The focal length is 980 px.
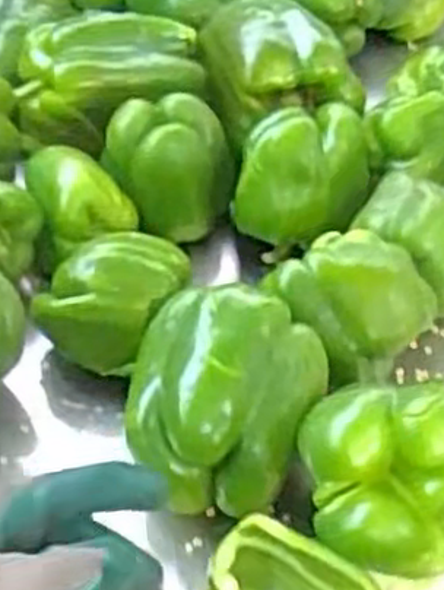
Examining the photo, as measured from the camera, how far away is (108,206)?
597 mm

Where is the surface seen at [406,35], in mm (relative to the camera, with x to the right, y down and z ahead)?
(157, -221, 823)

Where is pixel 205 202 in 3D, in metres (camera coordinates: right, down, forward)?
(-0.011, -0.059, 0.624)

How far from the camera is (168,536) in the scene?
499 millimetres

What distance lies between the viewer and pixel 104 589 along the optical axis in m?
0.40

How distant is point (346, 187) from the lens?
1.997 ft

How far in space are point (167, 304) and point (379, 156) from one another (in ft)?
0.70

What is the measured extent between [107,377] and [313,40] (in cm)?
26.9

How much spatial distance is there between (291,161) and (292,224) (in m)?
0.04

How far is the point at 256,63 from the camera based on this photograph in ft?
2.09

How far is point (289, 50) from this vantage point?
648mm

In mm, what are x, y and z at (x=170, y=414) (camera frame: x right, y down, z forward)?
(-25, 58, 479)

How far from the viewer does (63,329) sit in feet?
1.77

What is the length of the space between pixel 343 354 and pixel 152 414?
0.11 metres

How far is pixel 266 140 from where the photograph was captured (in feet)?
1.98

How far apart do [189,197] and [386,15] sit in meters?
0.30

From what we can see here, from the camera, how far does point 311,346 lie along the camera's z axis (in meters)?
0.50
